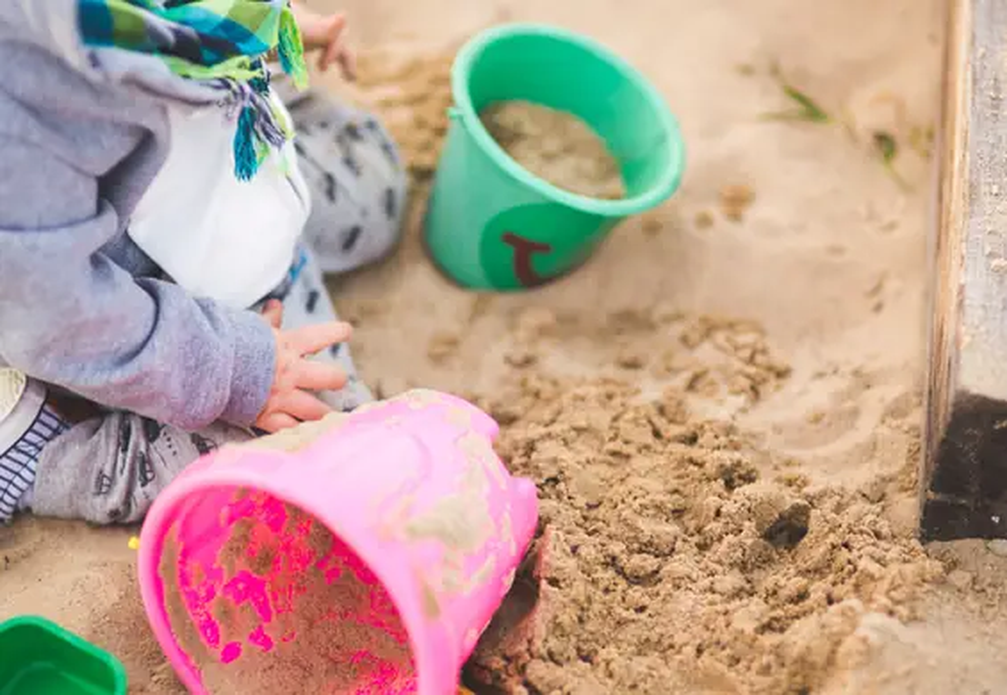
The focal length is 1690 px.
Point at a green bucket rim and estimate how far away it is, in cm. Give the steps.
Position in the image: (539, 182)
Opposite edges: (458, 56), (678, 188)
Apparent size = √((678 − 458)² + (188 − 56)²) = 257 px
Physical size ≈ 16.8 cm
Distance = focal length × physical size / apparent size = 1690 × 16.8 / 257 = 110.5 cm
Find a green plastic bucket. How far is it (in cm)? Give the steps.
Position in the image: (521, 204)
Opposite edges: (458, 282), (614, 54)
Apparent size = √((614 − 458)² + (282 − 54)²) = 276 px
Physical size ≈ 19.2 cm
Distance = focal length × physical size / apparent size = 1690 × 19.2 / 276 = 117.6 cm
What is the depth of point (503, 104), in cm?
123.8
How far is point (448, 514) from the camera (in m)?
0.888
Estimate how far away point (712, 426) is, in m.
1.068
